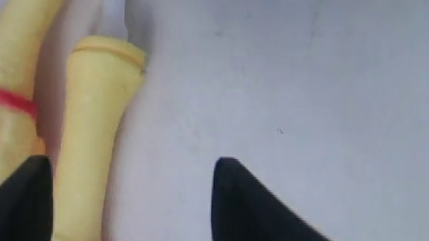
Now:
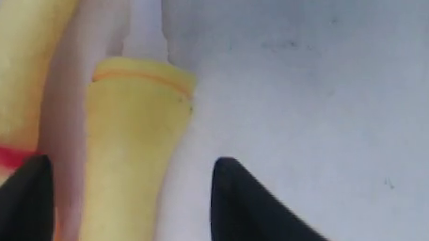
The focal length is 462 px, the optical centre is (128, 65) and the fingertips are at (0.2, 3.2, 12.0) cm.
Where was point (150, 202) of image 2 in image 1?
[110, 138]
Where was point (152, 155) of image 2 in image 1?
[113, 107]
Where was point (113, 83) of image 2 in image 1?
[88, 54]
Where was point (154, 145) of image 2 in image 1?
[115, 100]
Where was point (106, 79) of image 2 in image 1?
[83, 51]
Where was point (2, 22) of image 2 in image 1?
[11, 10]
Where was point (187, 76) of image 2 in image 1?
[140, 52]
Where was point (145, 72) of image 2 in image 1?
[111, 48]
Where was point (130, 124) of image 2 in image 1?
[98, 83]
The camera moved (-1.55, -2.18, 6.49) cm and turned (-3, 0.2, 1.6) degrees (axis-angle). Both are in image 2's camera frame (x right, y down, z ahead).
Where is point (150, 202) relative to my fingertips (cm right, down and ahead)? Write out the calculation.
Same point in image 1: (110, 138)
Lens distortion: small
Without the rotation = (110, 138) rotated by (3, -0.2, -1.6) degrees = (110, 114)
Parallax in y = 114 − 202 = -88 px
Pixels from centre = 114 − 65 = 49 px
Depth = (focal length × move down − pixels from centre × move ahead) ÷ parallax = (462 × (-2.18) − 49 × 6.49) ÷ (-88) = (-1007.16 − 318.01) ÷ (-88) = -1325.17 ÷ (-88) = 15.1 cm
Right of the camera = (x − centre x) × depth ÷ focal length = (150 − 128) × 15.1 ÷ 462 = 0.7 cm
Down from the camera = (y − centre y) × depth ÷ focal length = (202 − 65) × 15.1 ÷ 462 = 4.5 cm
From the fingertips = (right, down, depth) − fingertips = (0.7, 4.5, 15.1) − (0.2, 3.2, 12.0) = (0.5, 1.3, 3.1) cm
Would closing now pinch that exact spot? no
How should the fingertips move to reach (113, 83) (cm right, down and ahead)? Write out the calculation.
Same point in image 1: (88, 54)
Lens distortion: small
Without the rotation = (88, 54) rotated by (3, -0.2, -1.6) degrees = (86, 31)
Parallax in y = 31 − 83 = -52 px
Pixels from centre = 31 − 65 = -34 px
Depth = (focal length × move down − pixels from centre × move ahead) ÷ parallax = (462 × (-2.18) − (-34) × 6.49) ÷ (-52) = (-1007.16 − (-220.66)) ÷ (-52) = -786.5 ÷ (-52) = 15.1 cm
Right of the camera = (x − centre x) × depth ÷ focal length = (113 − 128) × 15.1 ÷ 462 = -0.5 cm
Down from the camera = (y − centre y) × depth ÷ focal length = (83 − 65) × 15.1 ÷ 462 = 0.6 cm
From the fingertips = (right, down, depth) − fingertips = (-0.5, 0.6, 15.1) − (0.2, 3.2, 12.0) = (-0.7, -2.6, 3.1) cm
Would closing now pinch that exact spot? no
